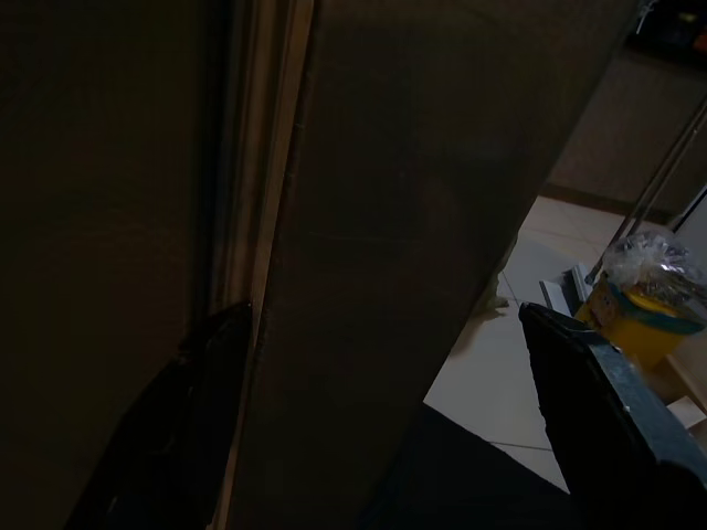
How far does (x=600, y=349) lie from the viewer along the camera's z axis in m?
0.083

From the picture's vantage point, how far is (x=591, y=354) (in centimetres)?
7.8

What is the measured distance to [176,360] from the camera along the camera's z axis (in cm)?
8.2

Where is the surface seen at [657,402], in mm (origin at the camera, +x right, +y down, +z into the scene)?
(48, 22, 70)

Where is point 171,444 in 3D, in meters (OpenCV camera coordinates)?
(-0.028, 0.027, 0.067)

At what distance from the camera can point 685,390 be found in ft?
3.444

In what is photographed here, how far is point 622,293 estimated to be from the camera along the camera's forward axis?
1065mm

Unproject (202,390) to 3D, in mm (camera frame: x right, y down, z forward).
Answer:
(-27, 22, 78)

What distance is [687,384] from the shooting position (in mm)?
1050

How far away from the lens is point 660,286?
1.058 metres

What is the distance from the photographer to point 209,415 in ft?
0.265

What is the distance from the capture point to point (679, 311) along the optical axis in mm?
1061
